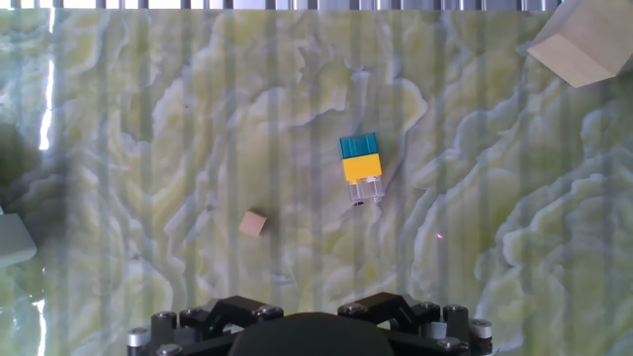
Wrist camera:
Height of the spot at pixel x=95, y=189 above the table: 0.00 metres
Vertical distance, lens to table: 0.43 metres
